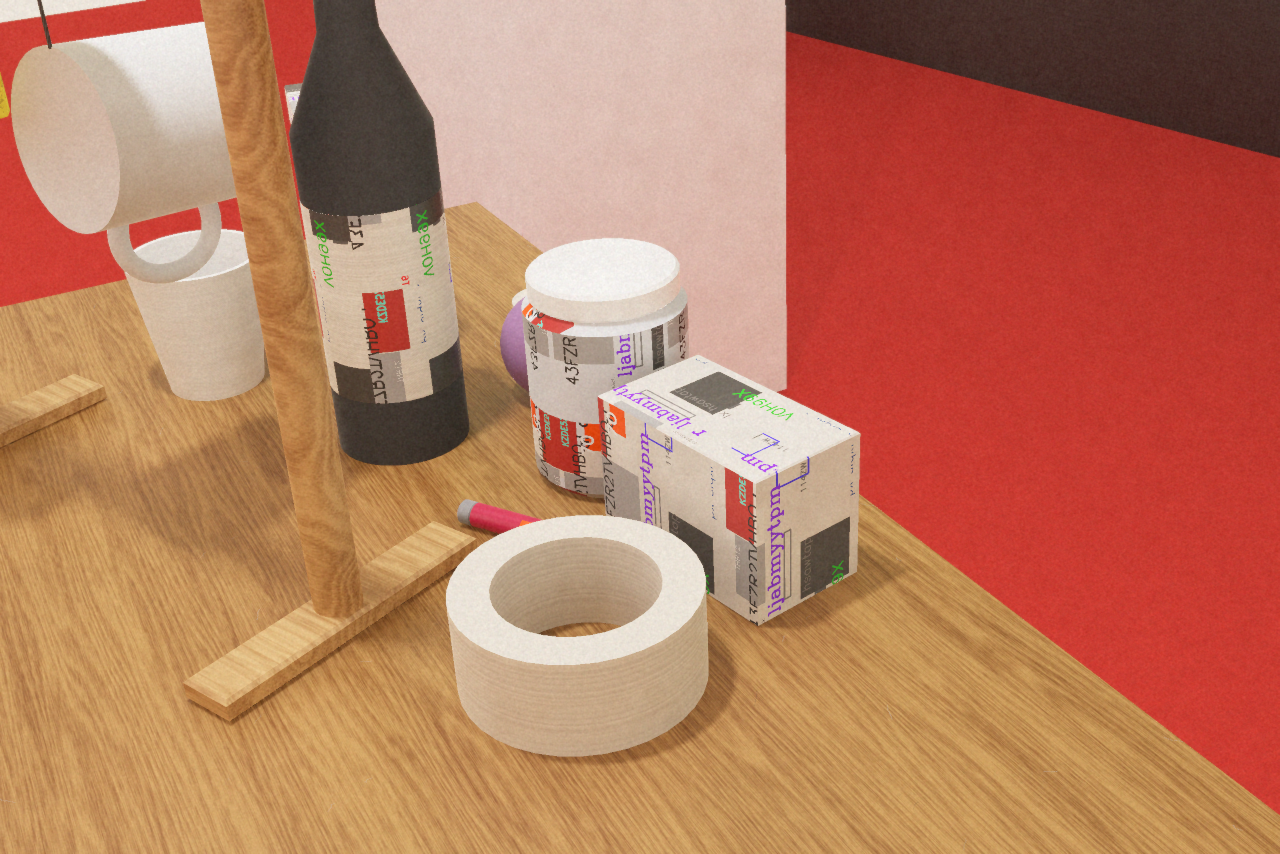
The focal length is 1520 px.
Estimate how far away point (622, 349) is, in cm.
77.2
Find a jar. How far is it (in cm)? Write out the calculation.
Location: (595, 343)
Edges: (528, 375), (683, 360)
Apparent size = √((683 - 528)² + (375 - 360)²) = 156 px
Physical size ≈ 8.1 cm
Depth = focal length · physical size / apparent size = 1520 · 8.1 / 156 = 78.9 cm
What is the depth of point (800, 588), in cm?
72.3
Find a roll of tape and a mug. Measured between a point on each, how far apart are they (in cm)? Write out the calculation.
Roll of tape: pixel (581, 673), depth ≈ 61.9 cm
Mug: pixel (126, 138), depth ≈ 67.5 cm
Gap in the image plane ≈ 30.6 cm
Depth gap = 67.5 - 61.9 = 5.6 cm
Straight-line distance = √(gap in the image plane² + depth gap²) = √(30.6² + 5.6²) = 31.1 cm
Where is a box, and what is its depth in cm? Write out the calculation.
Location: (735, 482)
Edges: (600, 428), (857, 552)
Apparent size = √((857 - 600)² + (552 - 428)²) = 285 px
Physical size ≈ 14.0 cm
Depth = focal length · physical size / apparent size = 1520 · 14.0 / 285 = 74.7 cm
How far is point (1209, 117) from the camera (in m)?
3.248
